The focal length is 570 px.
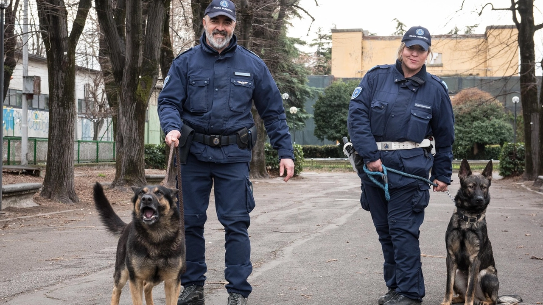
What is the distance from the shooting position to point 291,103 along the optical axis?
47.7 m

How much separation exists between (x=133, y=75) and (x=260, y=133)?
946cm

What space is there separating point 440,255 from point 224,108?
3.93 m

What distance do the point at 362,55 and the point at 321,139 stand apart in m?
13.6

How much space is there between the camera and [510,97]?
53.8m

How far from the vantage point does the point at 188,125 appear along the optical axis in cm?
459

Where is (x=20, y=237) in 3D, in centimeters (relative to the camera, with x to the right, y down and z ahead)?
(-369, 126, 831)

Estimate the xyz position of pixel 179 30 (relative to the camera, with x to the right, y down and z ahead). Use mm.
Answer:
(-4271, -5646, 26156)

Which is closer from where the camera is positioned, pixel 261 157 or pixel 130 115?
pixel 130 115

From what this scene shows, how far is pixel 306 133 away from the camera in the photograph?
56844 millimetres

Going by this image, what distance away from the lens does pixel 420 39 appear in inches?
185

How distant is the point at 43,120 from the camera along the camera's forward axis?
118 ft

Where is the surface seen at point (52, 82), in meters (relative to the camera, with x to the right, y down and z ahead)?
(-4.97, -1.60, 12.85)

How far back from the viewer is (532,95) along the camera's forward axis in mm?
21484

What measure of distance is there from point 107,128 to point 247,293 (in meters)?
36.4

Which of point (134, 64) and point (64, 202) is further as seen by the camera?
point (134, 64)

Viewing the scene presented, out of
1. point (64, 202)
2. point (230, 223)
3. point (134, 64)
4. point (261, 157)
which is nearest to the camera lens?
point (230, 223)

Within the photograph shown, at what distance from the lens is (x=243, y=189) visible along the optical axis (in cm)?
458

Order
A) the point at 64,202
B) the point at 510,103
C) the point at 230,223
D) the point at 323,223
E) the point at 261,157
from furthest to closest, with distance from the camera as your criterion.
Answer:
the point at 510,103 → the point at 261,157 → the point at 64,202 → the point at 323,223 → the point at 230,223

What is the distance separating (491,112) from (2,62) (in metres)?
37.6

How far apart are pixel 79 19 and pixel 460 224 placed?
1218 cm

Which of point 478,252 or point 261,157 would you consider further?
point 261,157

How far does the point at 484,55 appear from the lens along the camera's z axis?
5388 centimetres
